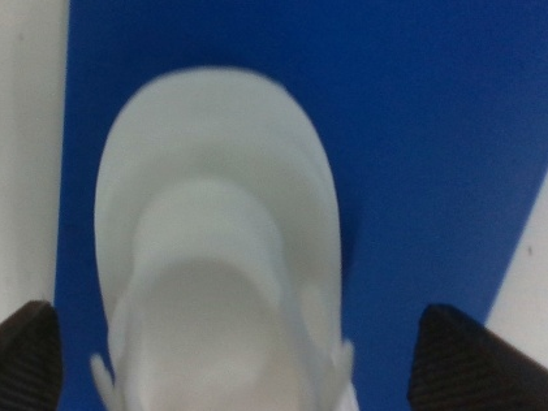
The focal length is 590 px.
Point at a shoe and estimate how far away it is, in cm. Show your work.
Pixel: (223, 258)
Opposite edges: (95, 247), (339, 247)
Span in the image = 339 - 95 = 244 px
Real span ≈ 5.9 cm
Depth = focal length * real span / span in the image = 590 * 5.9 / 244 = 14.3 cm
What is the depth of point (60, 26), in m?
0.124
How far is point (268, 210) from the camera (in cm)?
13.8
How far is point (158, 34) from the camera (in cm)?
12.6
